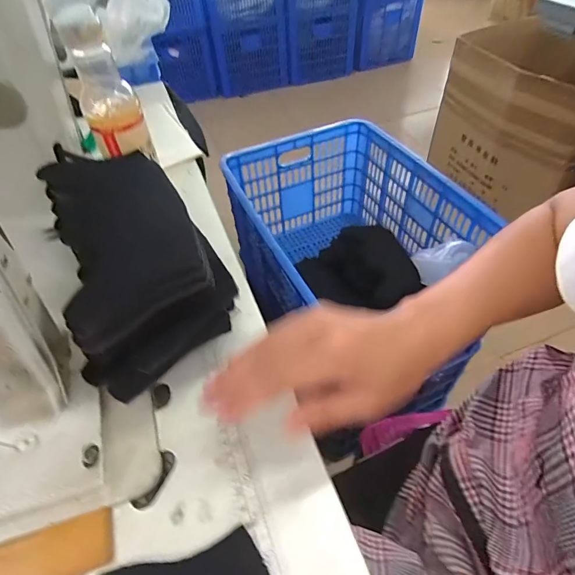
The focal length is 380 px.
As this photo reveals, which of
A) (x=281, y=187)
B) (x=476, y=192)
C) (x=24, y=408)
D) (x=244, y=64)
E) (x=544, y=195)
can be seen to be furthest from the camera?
(x=244, y=64)

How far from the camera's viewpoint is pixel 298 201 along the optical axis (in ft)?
3.489

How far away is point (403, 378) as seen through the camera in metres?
0.242

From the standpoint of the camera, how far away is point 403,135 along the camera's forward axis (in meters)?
2.283

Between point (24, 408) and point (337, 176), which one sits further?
point (337, 176)

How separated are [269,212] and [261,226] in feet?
1.002

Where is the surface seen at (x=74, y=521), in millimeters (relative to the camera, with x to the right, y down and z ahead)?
(-146, 161, 262)

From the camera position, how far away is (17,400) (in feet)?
0.918

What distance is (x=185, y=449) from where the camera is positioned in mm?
298

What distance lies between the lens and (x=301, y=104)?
2.320 m

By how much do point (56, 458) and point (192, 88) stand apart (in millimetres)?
2528

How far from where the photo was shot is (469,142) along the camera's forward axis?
4.812 ft

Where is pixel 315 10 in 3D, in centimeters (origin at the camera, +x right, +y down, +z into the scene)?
(15.3, -150.1, 206.6)

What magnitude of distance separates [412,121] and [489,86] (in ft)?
3.424

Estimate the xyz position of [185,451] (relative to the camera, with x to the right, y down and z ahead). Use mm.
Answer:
(-79, 127, 296)

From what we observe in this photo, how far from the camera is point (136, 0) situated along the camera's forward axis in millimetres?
809

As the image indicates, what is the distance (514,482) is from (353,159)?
35.00 inches

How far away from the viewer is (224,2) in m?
1.877

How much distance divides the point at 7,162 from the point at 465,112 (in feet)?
4.911

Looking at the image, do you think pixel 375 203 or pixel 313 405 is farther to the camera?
pixel 375 203

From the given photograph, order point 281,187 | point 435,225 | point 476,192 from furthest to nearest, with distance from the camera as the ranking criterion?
point 476,192
point 281,187
point 435,225

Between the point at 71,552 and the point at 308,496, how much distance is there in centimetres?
16.1

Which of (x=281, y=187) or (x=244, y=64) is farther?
(x=244, y=64)
